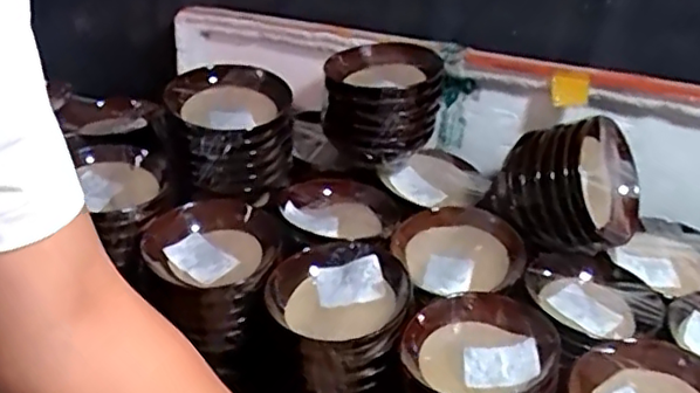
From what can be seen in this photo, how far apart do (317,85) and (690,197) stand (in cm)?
49.0

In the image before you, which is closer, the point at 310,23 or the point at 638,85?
the point at 638,85

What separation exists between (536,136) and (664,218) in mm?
217

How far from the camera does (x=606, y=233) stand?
752 millimetres

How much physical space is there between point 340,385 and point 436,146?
409 millimetres

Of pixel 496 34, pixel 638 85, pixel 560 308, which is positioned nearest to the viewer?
pixel 560 308

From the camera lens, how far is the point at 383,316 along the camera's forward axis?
2.336 ft

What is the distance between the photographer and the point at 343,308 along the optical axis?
0.720m

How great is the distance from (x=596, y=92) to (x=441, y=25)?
0.780ft

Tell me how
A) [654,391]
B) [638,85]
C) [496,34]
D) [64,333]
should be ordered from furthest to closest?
1. [496,34]
2. [638,85]
3. [654,391]
4. [64,333]

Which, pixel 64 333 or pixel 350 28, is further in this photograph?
pixel 350 28

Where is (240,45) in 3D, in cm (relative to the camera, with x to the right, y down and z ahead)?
(-15.8, -21.9, 102.7)

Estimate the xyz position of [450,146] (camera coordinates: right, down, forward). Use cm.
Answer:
(13.6, -6.7, 96.5)

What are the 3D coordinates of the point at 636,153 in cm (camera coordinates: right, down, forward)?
(35.1, -5.2, 87.4)

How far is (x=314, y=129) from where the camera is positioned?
94.2 centimetres

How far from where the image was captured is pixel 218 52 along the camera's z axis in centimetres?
104.9

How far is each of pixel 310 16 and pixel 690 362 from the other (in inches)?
26.18

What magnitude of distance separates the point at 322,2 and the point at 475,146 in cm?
30.3

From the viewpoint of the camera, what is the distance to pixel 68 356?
0.354 meters

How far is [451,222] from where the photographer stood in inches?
31.47

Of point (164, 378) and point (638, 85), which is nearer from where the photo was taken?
point (164, 378)

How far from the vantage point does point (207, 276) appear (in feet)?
2.423

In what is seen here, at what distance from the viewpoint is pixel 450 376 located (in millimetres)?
661
